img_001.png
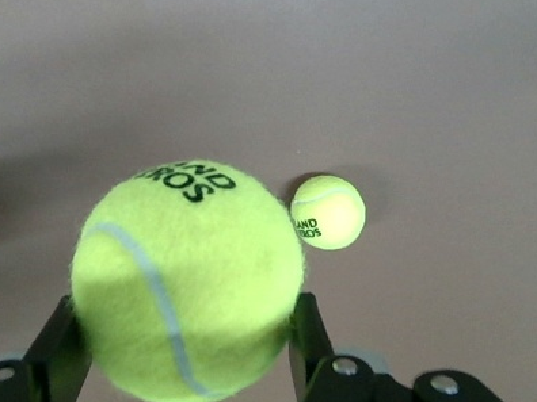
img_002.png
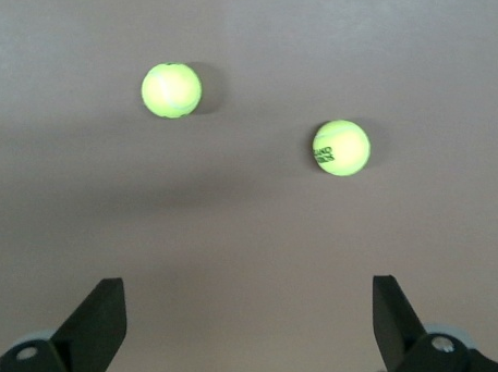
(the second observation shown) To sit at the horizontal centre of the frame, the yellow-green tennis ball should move right.
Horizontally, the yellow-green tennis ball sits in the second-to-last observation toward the left.
